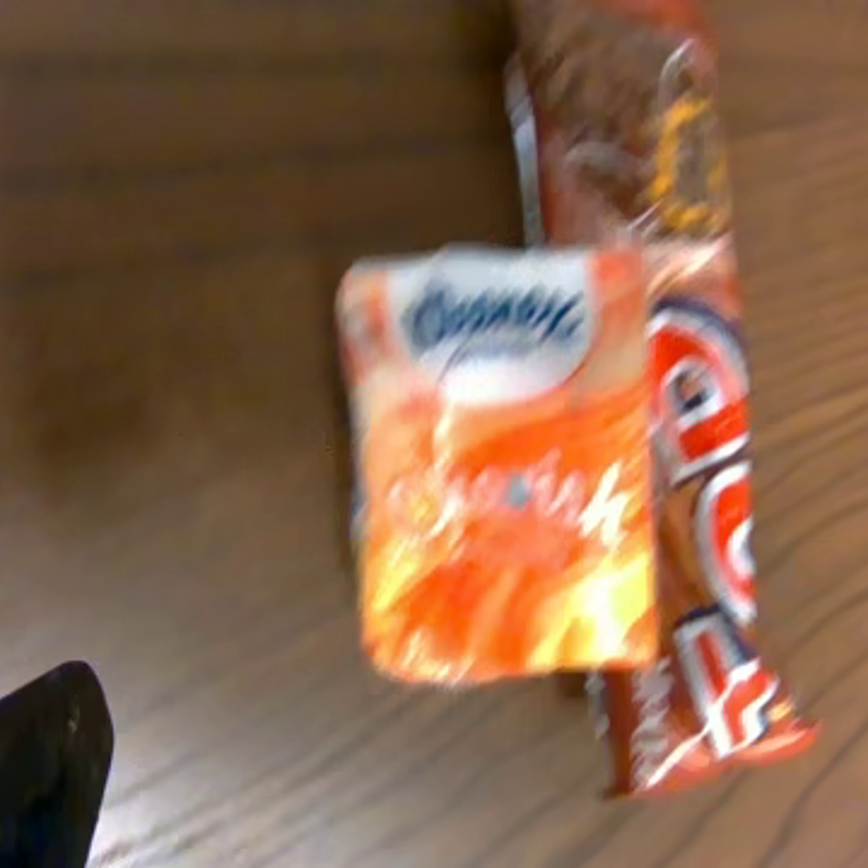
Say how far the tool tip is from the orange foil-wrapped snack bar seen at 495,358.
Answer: 2.2 in
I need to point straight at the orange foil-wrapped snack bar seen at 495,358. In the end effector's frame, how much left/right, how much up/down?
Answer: 0.1 in to the right, then 1.1 in up
